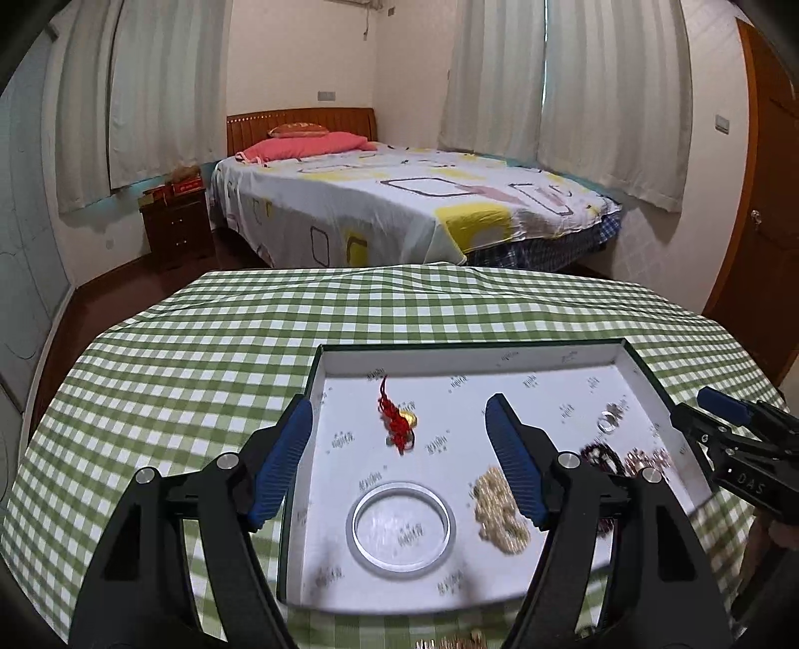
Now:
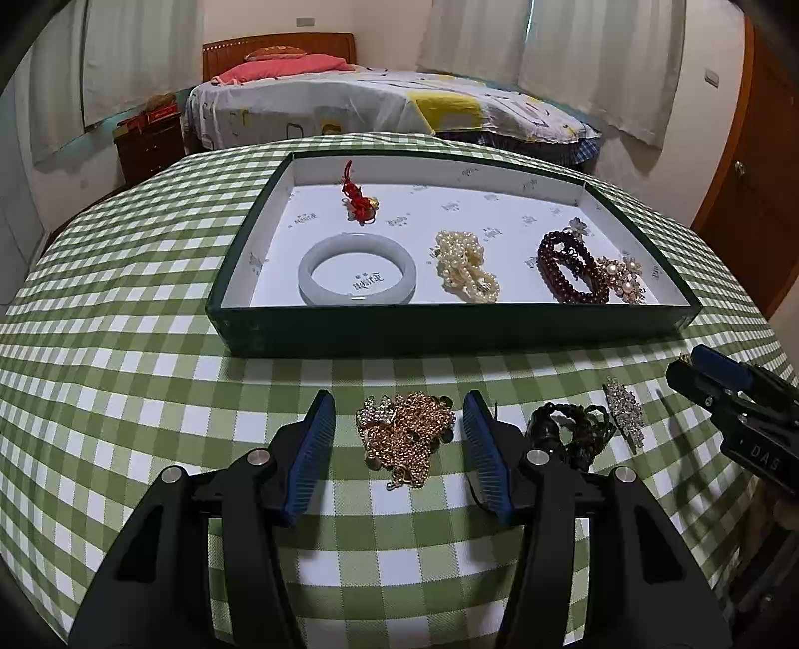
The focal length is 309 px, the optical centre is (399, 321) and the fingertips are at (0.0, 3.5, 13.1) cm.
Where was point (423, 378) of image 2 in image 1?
[456, 624]
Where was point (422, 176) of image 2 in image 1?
[460, 367]
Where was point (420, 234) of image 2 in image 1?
[459, 465]
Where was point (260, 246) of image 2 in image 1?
[304, 492]
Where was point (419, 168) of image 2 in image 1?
[456, 360]
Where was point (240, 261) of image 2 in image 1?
[292, 527]
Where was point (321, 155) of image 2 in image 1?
[351, 349]
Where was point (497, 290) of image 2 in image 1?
[527, 535]
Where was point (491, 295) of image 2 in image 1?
[520, 542]
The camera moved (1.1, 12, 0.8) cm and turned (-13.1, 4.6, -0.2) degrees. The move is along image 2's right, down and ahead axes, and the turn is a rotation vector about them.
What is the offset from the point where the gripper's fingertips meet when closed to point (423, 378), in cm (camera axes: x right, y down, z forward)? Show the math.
Same point in image 1: (456, 624)
Lens distortion: too large to triangulate
Depth ~ 14.1 cm
Right of the camera = (x - centre x) * depth / focal length = (423 - 399) * 14.1 / 309 = 1.1 cm
Down from the camera = (y - centre y) * depth / focal length = (378 - 321) * 14.1 / 309 = 2.6 cm
From the fingertips = (right, down, depth) - fingertips = (1.1, 2.6, 14.1) - (0.0, 3.5, 13.1) = (1.1, -0.9, 1.0) cm
Between the fingers? maybe
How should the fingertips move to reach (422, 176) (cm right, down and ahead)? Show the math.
Same point in image 1: (460, 367)
Lens distortion: too large to triangulate
Depth ~ 27.8 cm
Right of the camera ~ 2.2 cm
Down from the camera ~ -14.2 cm
From the fingertips = (right, down, depth) - fingertips = (2.2, -14.2, 27.8) - (0.0, 3.5, 13.1) = (2.2, -17.7, 14.7) cm
Between the fingers? no
